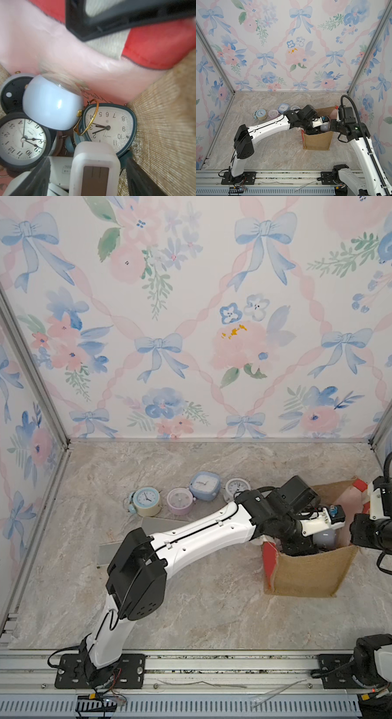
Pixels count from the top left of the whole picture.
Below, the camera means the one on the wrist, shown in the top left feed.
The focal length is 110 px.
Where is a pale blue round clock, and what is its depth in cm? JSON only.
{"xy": [51, 103], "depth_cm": 14.0}
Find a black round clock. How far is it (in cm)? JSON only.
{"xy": [20, 140], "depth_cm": 16.2}
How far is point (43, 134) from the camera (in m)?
0.16
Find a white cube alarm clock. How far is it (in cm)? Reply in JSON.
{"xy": [94, 168], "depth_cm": 11.6}
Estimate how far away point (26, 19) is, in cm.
11.2
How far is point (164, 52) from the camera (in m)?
0.06
